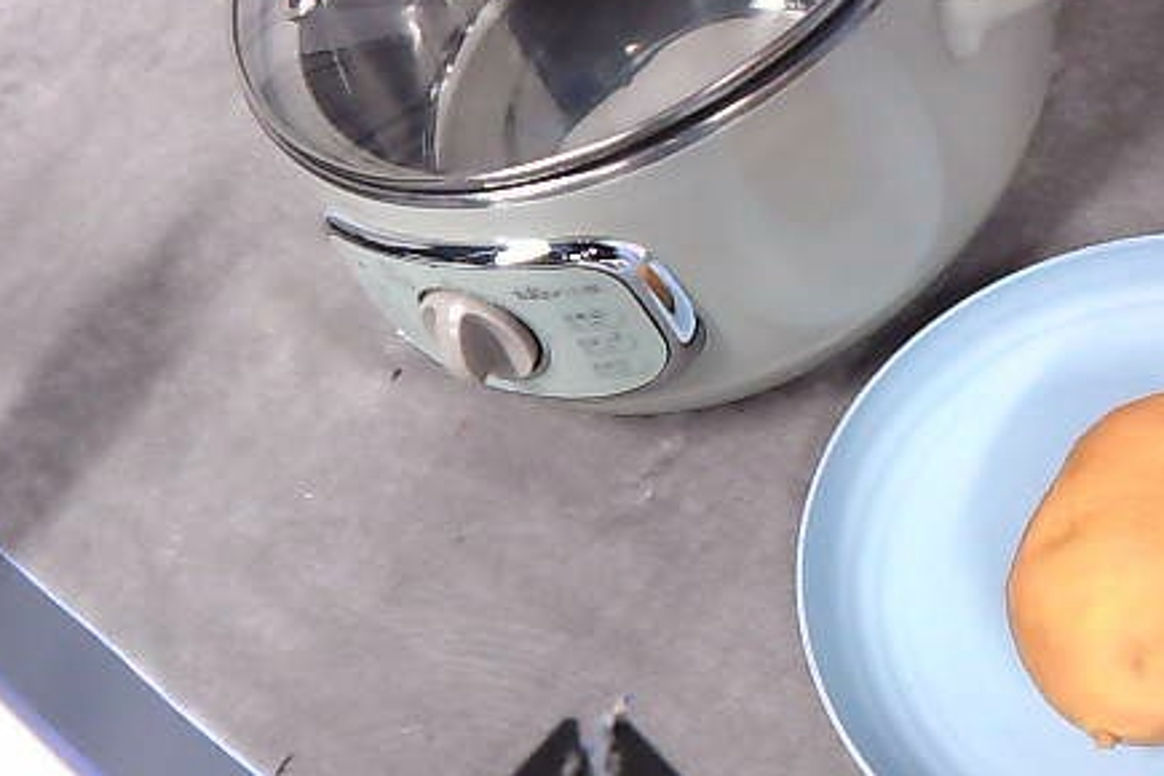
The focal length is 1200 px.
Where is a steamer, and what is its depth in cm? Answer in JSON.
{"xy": [790, 175], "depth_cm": 31.6}
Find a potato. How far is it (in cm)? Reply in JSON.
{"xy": [1154, 563], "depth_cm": 28.7}
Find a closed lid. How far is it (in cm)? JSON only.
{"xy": [576, 12], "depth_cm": 46.1}
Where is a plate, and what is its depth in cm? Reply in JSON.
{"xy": [919, 632], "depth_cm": 35.8}
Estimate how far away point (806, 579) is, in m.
0.362
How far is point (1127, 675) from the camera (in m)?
0.290
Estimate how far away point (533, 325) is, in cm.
35.2
